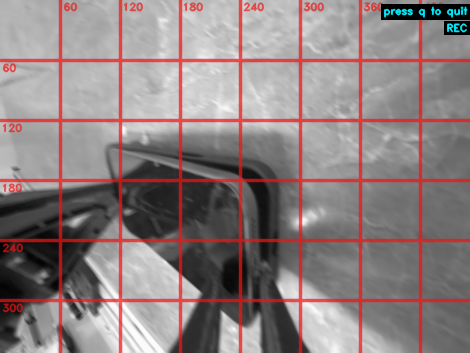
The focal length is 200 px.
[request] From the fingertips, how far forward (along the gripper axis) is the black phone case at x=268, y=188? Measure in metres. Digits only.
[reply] 0.018
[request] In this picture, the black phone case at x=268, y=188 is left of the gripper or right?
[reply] right
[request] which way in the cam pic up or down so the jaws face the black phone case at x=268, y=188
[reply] up
